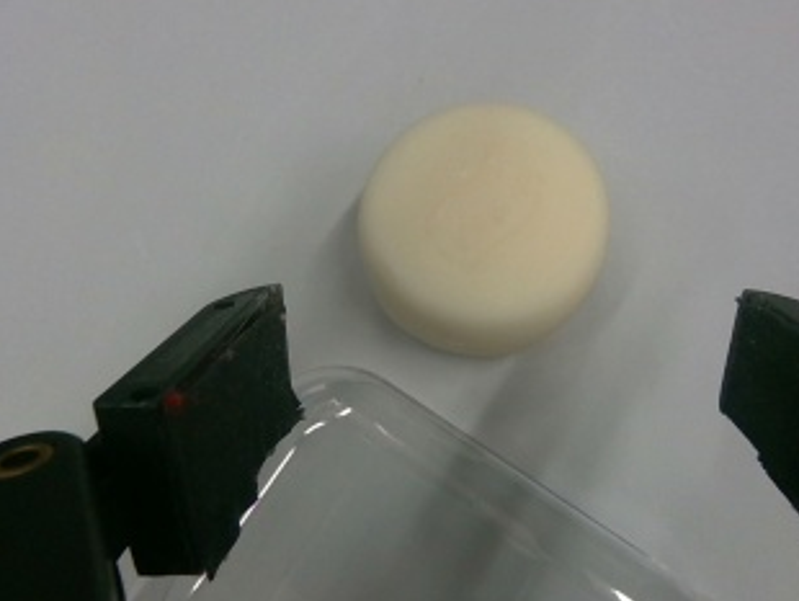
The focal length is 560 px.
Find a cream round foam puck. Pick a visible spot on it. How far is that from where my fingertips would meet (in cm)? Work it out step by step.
Where the fingertips would meet: at (504, 339), depth ≈ 11.4 cm
Cream round foam puck: at (485, 202), depth ≈ 14.0 cm
Forward = object depth - fingertip depth = 14.0 - 11.4 = 2.6 cm
Right of the fingertips ≈ -0.2 cm
Down from the fingertips ≈ -3.2 cm
Total distance = √(forward² + right² + down²) = √(2.6² + (-0.2)² + (-3.2)²) = 4.1 cm
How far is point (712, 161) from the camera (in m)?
0.181
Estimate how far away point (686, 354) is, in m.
0.164
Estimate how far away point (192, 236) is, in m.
0.181
